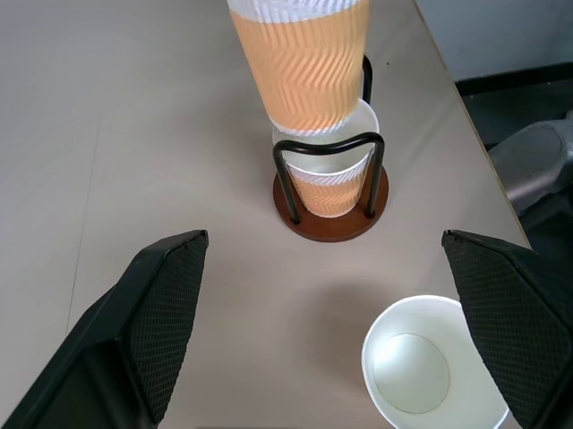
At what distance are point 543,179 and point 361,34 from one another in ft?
1.264

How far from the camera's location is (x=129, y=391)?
0.204 feet

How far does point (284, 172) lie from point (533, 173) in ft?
1.161

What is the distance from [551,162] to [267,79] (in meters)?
0.400

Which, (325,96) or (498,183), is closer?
(325,96)

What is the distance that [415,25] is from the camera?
1.364 feet

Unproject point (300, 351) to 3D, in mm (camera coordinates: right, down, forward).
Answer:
(10, 106, 273)

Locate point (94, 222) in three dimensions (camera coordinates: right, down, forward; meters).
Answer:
(-0.195, 0.007, 0.354)

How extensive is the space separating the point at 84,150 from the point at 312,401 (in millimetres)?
361

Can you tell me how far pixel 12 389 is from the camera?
0.298 meters

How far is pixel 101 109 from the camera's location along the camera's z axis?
430mm

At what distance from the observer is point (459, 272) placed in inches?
3.78

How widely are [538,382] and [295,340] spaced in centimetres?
22.6

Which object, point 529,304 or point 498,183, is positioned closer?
point 529,304

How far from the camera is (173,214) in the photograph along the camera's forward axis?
0.342 m

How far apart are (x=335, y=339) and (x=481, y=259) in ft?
0.680

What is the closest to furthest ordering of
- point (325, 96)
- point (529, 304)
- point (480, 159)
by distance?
point (529, 304)
point (325, 96)
point (480, 159)

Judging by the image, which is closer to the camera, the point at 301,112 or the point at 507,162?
the point at 301,112

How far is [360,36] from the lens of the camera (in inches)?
6.26

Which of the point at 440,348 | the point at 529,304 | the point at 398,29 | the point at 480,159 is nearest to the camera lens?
the point at 529,304

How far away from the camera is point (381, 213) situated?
305 millimetres

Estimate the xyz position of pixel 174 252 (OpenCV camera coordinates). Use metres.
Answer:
(-0.026, 0.008, 0.081)

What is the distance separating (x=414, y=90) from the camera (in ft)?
1.201
